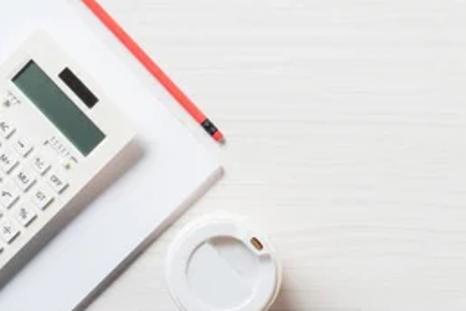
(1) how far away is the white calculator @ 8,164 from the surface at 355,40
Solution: Approximately 1 ft.
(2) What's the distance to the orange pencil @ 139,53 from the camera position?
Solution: 4 ft, roughly.
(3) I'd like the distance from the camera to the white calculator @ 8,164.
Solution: That's 4 ft.
